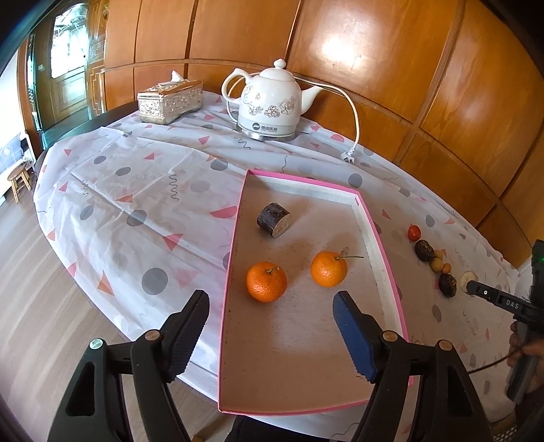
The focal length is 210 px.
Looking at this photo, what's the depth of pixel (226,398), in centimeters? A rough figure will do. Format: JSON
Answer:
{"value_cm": 14}
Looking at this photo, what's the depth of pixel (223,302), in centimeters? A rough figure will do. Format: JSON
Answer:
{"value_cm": 17}
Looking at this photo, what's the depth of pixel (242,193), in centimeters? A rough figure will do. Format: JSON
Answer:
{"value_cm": 27}
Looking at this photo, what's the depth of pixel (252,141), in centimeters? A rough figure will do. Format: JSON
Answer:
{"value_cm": 41}
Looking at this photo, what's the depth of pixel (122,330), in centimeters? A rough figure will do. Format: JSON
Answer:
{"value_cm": 18}
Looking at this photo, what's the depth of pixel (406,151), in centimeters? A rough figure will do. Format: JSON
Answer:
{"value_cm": 45}
